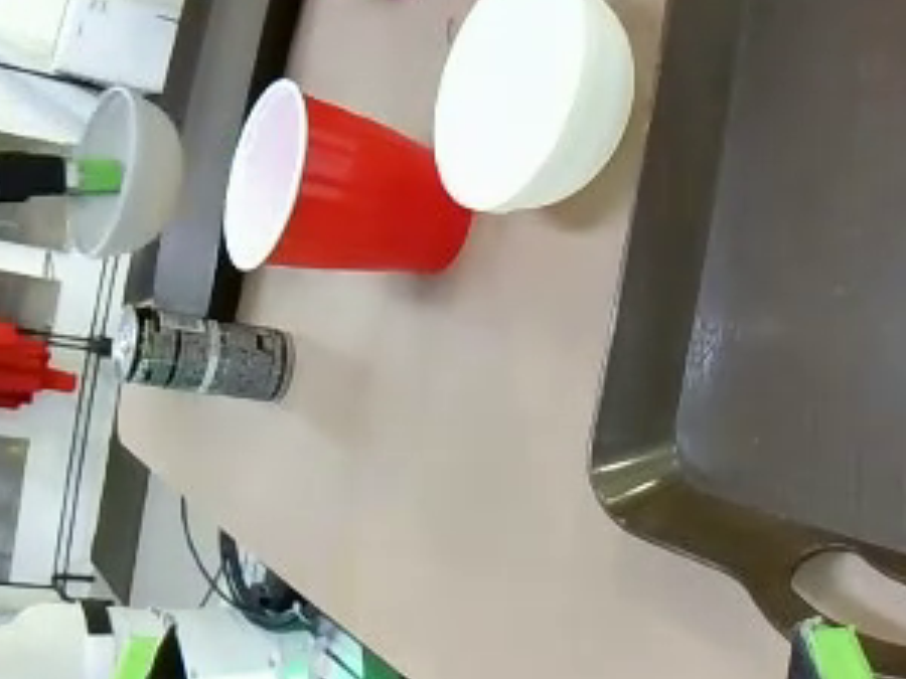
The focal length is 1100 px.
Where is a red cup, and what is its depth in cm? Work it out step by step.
Position in the image: (333, 194)
Edges: (346, 265), (349, 111)
Span in the image = √((349 − 346)² + (265 − 111)²) = 154 px
Real span ≈ 7.5 cm
Distance = focal length × real span ÷ span in the image = 1100 × 7.5 ÷ 154 = 53.6 cm
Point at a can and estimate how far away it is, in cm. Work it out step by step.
Position in the image: (161, 348)
Edges: (112, 340), (291, 367)
Span in the image = √((291 − 112)² + (367 − 340)²) = 181 px
Real span ≈ 12.2 cm
Distance = focal length × real span ÷ span in the image = 1100 × 12.2 ÷ 181 = 74.1 cm
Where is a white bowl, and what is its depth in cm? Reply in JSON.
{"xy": [536, 89], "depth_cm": 44.1}
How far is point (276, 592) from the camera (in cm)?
97.3
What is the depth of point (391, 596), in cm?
57.9
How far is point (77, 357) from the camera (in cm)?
378.5
